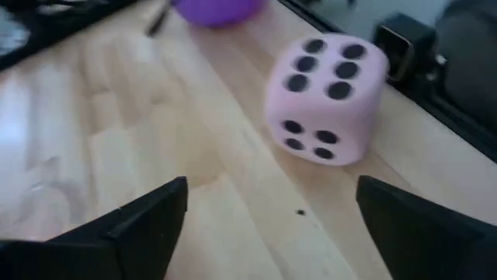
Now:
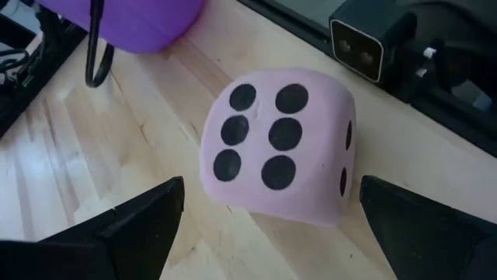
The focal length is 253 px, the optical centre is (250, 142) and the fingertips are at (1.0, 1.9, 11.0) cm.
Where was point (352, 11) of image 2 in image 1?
[394, 23]
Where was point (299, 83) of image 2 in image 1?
[360, 44]
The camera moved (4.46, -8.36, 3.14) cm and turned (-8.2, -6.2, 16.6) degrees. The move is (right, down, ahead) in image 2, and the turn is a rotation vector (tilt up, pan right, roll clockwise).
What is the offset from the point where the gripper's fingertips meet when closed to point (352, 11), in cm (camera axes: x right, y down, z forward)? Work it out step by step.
Same point in image 1: (394, 23)
Lens distortion: small
Without the rotation = (394, 23) rotated by (8.2, 6.2, -16.6) degrees = (395, -83)
Shift in y = -83 - 11 = -94 px
Pixels from centre = -83 - 142 = -225 px
Depth = (focal length * move down - pixels from centre * move ahead) / shift = (253 * (-8.36) - (-225) * 3.14) / (-94) = (-2115.08 - (-706.5)) / (-94) = -1408.58 / (-94) = 15.0 cm
Right of the camera = (x - centre x) * depth / focal length = (352 - 250) * 15.0 / 253 = 6.0 cm
Down from the camera = (y - centre y) * depth / focal length = (11 - 142) * 15.0 / 253 = -7.8 cm
Offset = (right, down, depth) - fingertips = (6.0, -7.8, 15.0) - (1.0, 1.9, 11.0) = (5.0, -9.7, 4.0) cm
Between the fingers? no
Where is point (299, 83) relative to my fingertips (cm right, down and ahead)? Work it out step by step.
Same point in image 1: (360, 44)
Lens distortion: small
Without the rotation = (360, 44) rotated by (8.2, 6.2, -16.6) degrees = (361, -43)
Shift in y = -43 - 83 = -126 px
Pixels from centre = -43 - 142 = -185 px
Depth = (focal length * move down - pixels from centre * move ahead) / shift = (253 * (-8.36) - (-185) * 3.14) / (-126) = (-2115.08 - (-580.9)) / (-126) = -1534.18 / (-126) = 12.2 cm
Right of the camera = (x - centre x) * depth / focal length = (299 - 250) * 12.2 / 253 = 2.4 cm
Down from the camera = (y - centre y) * depth / focal length = (83 - 142) * 12.2 / 253 = -2.8 cm
Offset = (right, down, depth) - fingertips = (2.4, -2.8, 12.2) - (1.0, 1.9, 11.0) = (1.4, -4.7, 1.2) cm
Between the fingers? no
